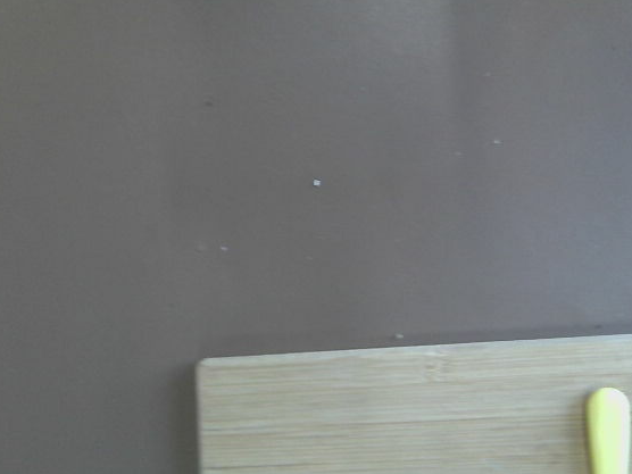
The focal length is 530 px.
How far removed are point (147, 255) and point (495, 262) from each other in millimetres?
221

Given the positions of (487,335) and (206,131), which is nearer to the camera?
(487,335)

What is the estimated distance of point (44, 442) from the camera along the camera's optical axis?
34.5 centimetres

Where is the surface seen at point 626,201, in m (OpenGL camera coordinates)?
(0.190, 0.022, -0.316)

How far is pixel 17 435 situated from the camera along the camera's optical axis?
1.138 feet

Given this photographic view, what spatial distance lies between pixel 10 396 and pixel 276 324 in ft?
0.599

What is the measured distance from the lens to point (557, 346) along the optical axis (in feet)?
0.985

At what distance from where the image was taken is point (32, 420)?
0.346 m

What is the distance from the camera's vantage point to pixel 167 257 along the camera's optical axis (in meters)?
0.342

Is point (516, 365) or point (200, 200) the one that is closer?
point (516, 365)

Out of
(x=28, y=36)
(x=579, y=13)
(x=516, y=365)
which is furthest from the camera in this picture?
(x=28, y=36)

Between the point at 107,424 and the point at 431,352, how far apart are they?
21.2 centimetres

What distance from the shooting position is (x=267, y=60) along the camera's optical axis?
34.1 centimetres

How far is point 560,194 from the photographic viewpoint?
32.0cm

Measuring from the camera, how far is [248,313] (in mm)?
336

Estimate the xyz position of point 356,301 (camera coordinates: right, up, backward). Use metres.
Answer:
(0.025, -0.041, -0.329)

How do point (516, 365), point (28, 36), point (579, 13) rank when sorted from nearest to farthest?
1. point (516, 365)
2. point (579, 13)
3. point (28, 36)

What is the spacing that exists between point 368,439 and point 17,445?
0.231 m

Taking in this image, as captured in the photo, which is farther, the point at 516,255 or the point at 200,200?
the point at 200,200

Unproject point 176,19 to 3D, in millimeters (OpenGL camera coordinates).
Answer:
(-90, 141, -348)

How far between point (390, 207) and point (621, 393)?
0.557 ft

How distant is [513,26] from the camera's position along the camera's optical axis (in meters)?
0.327

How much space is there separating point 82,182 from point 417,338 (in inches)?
9.40
